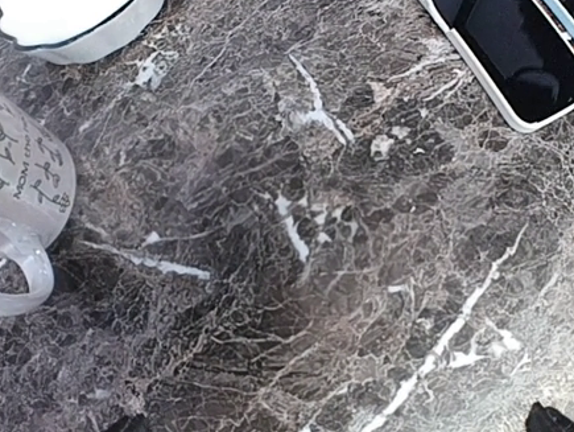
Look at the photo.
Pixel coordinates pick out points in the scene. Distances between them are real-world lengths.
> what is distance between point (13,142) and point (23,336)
~13.1 cm
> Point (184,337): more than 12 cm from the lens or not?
yes
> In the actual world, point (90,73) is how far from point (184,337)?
roughly 19.0 cm
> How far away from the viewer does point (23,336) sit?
Its depth is about 25.3 cm.
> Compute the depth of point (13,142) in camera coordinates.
The camera is 19.6 cm from point (13,142).
